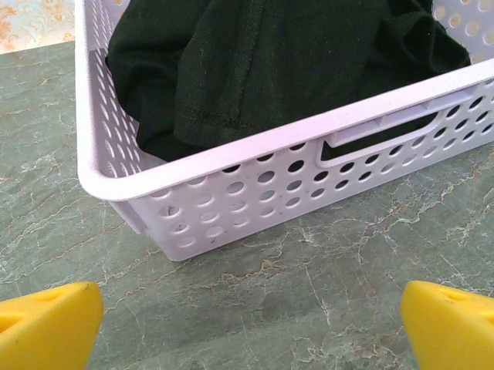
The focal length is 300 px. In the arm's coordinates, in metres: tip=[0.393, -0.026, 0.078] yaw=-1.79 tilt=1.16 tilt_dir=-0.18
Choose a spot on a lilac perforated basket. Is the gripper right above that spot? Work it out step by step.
Lilac perforated basket: at (232, 193)
Where the gripper would land: (264, 343)
Gap right in the picture ≈ -0.009 m
Gap up in the picture ≈ 0.048 m
Picture right, in the arm's axes = (cos(yaw), sin(yaw)) = (cos(-1.79), sin(-1.79)) = (-0.217, -0.976)
Picture up, in the arm's axes = (-sin(yaw), cos(yaw)) = (0.976, -0.217)
Move = gap right × picture right + gap up × picture up = -0.009 × (-0.217, -0.976) + 0.048 × (0.976, -0.217) = (0.049, -0.002) m
New position = tip + move = (0.393, -0.026) + (0.049, -0.002) = (0.442, -0.028) m
Distance to move = √(0.049² + (-0.002)²) = 0.049 m
Lined up (within 0.02 m)? 0.049 ≥ 0.02, so no
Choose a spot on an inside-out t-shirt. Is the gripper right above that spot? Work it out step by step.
Inside-out t-shirt: at (270, 62)
Where the gripper would land: (264, 343)
Gap right in the picture ≈ 0.012 m
Gap up in the picture ≈ 0.115 m
Picture right, in the arm's axes = (cos(yaw), sin(yaw)) = (cos(-1.79), sin(-1.79)) = (-0.217, -0.976)
Picture up, in the arm's axes = (-sin(yaw), cos(yaw)) = (0.976, -0.217)
Move = gap right × picture right + gap up × picture up = 0.012 × (-0.217, -0.976) + 0.115 × (0.976, -0.217) = (0.110, -0.037) m
New position = tip + move = (0.393, -0.026) + (0.110, -0.037) = (0.503, -0.063) m
Distance to move = √(0.110² + (-0.037)²) = 0.116 m
Lined up (within 0.02 m)? 0.116 ≥ 0.02, so no
